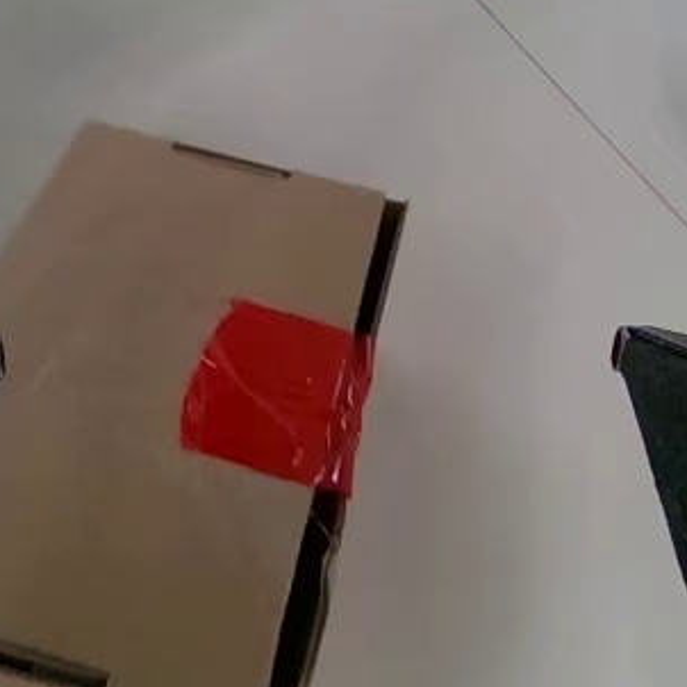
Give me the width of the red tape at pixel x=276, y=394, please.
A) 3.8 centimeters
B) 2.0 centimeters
A)
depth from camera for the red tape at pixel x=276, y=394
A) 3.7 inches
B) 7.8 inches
B)
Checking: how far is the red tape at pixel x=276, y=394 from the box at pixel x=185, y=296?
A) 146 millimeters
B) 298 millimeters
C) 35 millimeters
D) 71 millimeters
C)
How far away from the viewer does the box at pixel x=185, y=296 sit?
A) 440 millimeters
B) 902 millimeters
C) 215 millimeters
C)
